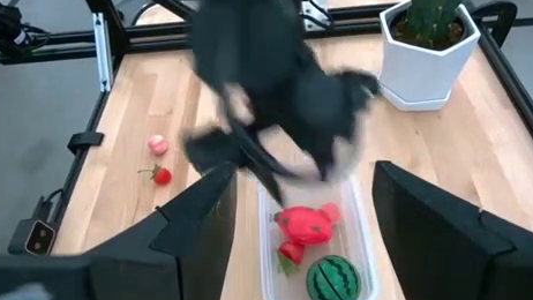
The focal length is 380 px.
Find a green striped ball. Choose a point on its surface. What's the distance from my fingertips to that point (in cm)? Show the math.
Where the fingertips would meet: at (304, 178), depth ≈ 10.9 cm
Green striped ball: at (333, 280), depth ≈ 40.8 cm
Ahead = object depth - fingertip depth = 40.8 - 10.9 = 29.9 cm
Right of the fingertips ≈ 6.1 cm
Down from the fingertips ≈ 16.4 cm
Distance = sqrt(ahead^2 + right^2 + down^2) = sqrt(29.9^2 + 6.1^2 + 16.4^2) = 34.6 cm
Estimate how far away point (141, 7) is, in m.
0.906
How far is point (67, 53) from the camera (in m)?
0.811
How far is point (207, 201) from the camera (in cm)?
7.8
